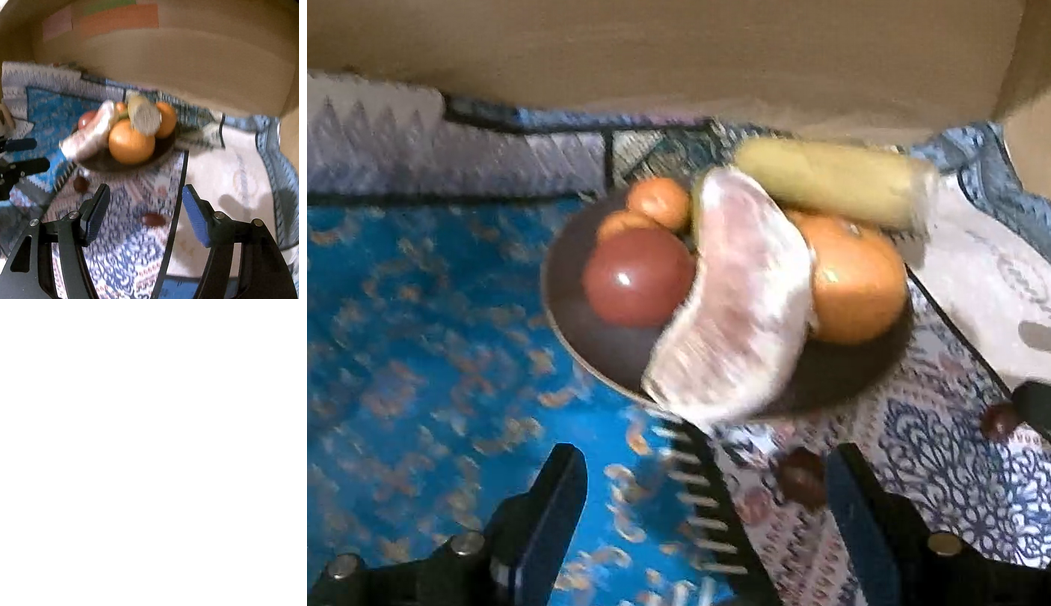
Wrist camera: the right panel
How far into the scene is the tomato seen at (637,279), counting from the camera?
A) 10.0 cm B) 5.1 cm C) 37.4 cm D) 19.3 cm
D
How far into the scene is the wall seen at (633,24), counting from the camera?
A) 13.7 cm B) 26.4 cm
B
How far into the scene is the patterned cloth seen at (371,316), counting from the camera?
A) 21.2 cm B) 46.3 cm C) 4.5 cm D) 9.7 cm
A
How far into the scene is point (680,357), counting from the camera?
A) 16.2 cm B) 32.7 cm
A
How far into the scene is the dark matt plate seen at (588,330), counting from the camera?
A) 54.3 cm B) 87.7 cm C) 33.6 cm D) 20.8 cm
D
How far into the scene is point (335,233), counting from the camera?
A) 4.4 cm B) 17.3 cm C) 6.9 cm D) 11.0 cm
B
